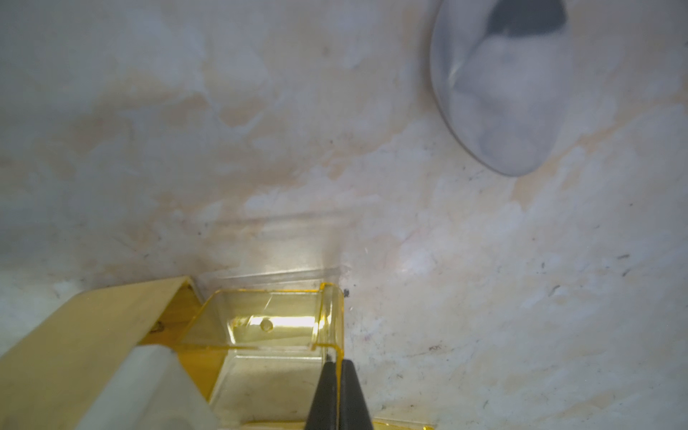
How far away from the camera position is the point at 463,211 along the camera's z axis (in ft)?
0.326

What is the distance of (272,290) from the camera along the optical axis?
11.1cm

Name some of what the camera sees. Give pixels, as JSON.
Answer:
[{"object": "tray", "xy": [275, 326]}]

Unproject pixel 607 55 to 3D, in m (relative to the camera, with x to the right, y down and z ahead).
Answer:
(0.081, -0.048, 0.073)

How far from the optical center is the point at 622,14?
0.069 meters

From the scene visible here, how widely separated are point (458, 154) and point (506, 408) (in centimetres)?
19.2

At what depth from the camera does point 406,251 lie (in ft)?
0.352

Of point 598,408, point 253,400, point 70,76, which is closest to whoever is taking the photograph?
point 70,76

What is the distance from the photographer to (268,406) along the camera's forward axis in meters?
0.159

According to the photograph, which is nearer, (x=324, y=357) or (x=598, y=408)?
(x=324, y=357)

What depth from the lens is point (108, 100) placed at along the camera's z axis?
0.245ft

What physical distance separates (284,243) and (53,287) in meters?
0.106

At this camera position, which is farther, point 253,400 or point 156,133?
point 253,400

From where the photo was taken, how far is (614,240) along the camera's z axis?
0.110 m

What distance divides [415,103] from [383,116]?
1.1 centimetres

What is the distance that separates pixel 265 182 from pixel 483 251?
0.322 feet

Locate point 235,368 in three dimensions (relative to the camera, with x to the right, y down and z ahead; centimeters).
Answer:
(-6.0, 7.7, 13.8)

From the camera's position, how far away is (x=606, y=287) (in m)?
0.123
